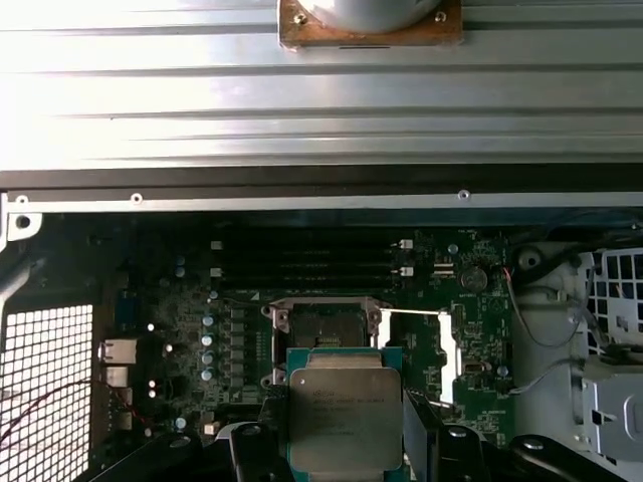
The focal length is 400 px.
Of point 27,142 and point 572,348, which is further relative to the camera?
point 27,142

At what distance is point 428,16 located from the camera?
1.114ft

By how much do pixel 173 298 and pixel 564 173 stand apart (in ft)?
0.90

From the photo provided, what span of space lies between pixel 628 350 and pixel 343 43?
316mm

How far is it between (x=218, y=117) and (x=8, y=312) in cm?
21.8

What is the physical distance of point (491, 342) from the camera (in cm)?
30.6

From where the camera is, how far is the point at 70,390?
0.829ft

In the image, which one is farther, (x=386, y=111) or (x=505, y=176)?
(x=386, y=111)

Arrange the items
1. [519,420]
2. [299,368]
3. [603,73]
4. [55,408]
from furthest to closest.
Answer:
[603,73] → [519,420] → [55,408] → [299,368]

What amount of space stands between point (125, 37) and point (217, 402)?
32.6 cm

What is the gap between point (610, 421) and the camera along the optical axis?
0.22 meters

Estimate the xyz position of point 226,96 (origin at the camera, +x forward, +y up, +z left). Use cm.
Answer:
(34.8, 13.1, 8.4)

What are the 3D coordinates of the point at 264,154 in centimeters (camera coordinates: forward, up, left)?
(34.3, 7.9, 4.9)

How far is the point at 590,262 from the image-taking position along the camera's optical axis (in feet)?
1.01

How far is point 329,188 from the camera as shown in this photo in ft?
0.55

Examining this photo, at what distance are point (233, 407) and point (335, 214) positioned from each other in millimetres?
167

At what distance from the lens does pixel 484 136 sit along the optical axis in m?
0.34

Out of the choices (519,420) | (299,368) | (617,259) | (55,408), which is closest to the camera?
(299,368)

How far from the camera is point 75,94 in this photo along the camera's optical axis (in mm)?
350

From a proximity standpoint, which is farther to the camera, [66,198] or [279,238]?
[279,238]

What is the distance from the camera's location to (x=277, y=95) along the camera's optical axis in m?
0.35

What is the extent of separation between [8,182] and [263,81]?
229mm

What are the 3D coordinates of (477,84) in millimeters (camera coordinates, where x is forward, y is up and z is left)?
(344, 140, -136)
